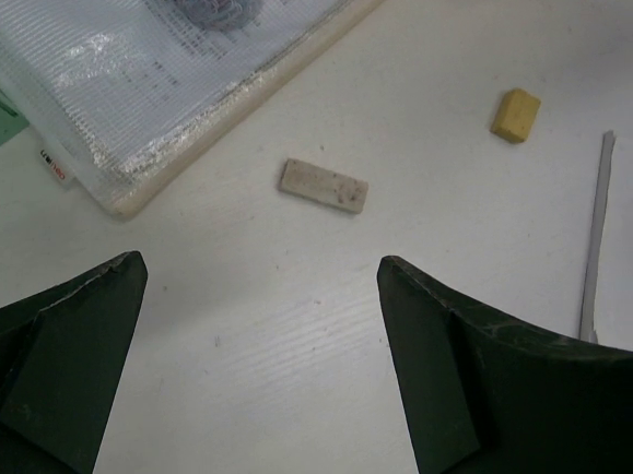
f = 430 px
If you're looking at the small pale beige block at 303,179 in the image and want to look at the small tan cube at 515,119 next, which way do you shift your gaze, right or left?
right

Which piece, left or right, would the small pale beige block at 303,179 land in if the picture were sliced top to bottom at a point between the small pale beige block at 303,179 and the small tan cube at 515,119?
left

